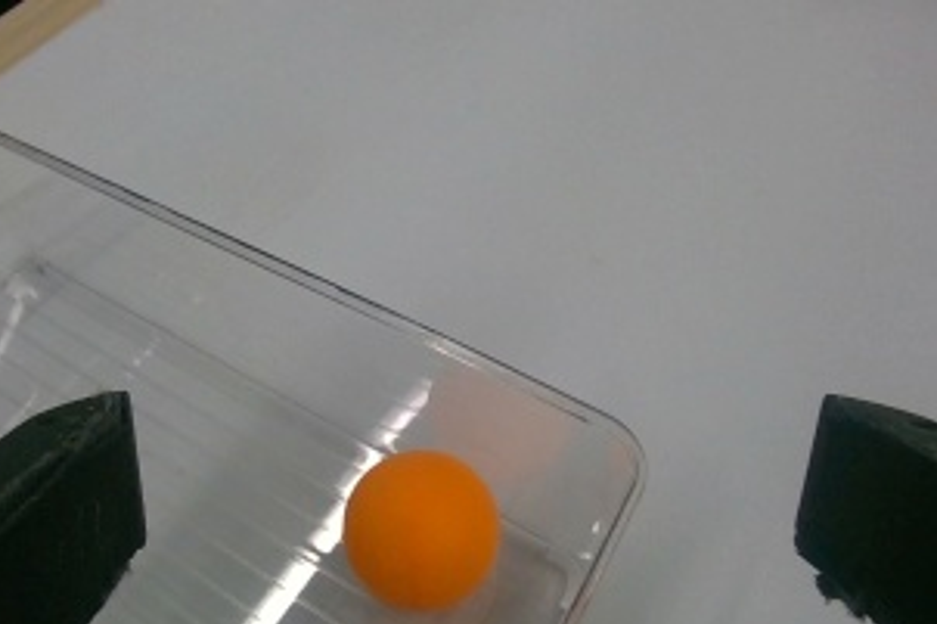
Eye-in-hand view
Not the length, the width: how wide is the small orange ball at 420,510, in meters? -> 0.037 meters
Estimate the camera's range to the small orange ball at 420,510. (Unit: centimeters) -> 16.2 centimeters
